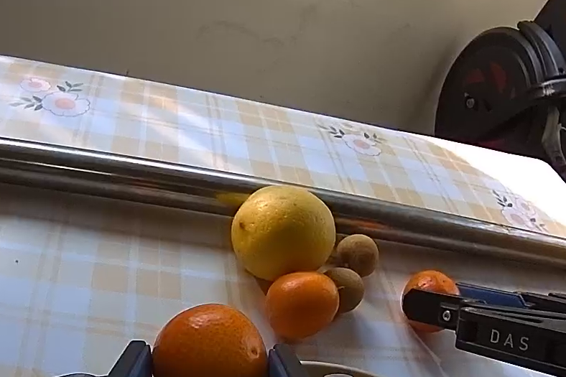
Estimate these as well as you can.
**Which side of the large yellow citrus at (x=281, y=230), left or right as the camera sees it, would you poke so that it slides farther from the exercise bike at (x=509, y=93)?
1: left
2: right**
2

**To shift a digital zoom from framing the tangerine at (x=210, y=359) to framing the exercise bike at (x=509, y=93), which horizontal direction must the view pan in the image, right or left?
1: right
2: left**
1

**For a time-of-flight sensor at the lens, would the large yellow citrus at (x=281, y=230) or the exercise bike at (x=509, y=93) return its echo later? Select the exercise bike at (x=509, y=93) or the large yellow citrus at (x=281, y=230).
1: the large yellow citrus
2: the exercise bike**
2

**If the exercise bike at (x=509, y=93) were moved to exactly where the large yellow citrus at (x=281, y=230) is, would it look bigger in the photo?
1: yes
2: no**
1

**If the image were displayed upside down on a monitor, which of the exercise bike at (x=509, y=93) or the tangerine at (x=210, y=359) would a viewer see further down the screen?
1: the exercise bike
2: the tangerine**
1

